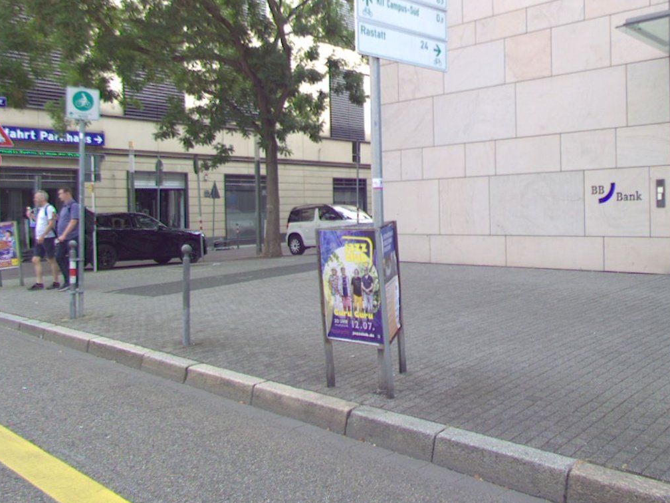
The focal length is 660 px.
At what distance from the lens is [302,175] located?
1446 inches

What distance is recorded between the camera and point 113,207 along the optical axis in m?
29.2

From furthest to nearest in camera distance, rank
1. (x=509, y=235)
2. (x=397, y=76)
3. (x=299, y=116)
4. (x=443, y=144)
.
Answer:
(x=299, y=116) > (x=397, y=76) > (x=443, y=144) > (x=509, y=235)

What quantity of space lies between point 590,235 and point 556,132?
186cm

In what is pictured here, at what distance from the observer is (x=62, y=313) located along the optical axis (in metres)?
10.2

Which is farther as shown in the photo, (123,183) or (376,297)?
(123,183)

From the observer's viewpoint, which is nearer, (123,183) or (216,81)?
(216,81)

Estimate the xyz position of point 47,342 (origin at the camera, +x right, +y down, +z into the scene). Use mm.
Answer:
(-3576, 1100, 9002)

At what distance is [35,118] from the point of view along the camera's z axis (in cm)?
2683

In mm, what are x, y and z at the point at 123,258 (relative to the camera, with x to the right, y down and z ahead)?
(-6276, 180, 21054)

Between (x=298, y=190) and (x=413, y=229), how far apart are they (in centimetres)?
2315

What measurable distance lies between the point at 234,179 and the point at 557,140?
79.5ft

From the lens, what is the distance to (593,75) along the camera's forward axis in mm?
10602

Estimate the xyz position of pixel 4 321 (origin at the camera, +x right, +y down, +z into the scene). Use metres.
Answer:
(-4.68, 0.94, 10.28)

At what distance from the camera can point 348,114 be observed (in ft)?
130

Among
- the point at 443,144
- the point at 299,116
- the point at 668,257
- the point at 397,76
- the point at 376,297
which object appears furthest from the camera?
the point at 299,116

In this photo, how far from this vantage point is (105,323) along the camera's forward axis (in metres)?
9.18

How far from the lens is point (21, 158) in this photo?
86.4 feet

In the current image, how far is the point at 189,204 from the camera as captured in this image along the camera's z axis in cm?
3181

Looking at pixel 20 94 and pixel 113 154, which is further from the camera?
pixel 113 154

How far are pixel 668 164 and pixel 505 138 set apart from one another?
3.11m

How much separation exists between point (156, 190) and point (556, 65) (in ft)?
74.9

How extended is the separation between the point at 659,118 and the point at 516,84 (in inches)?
109
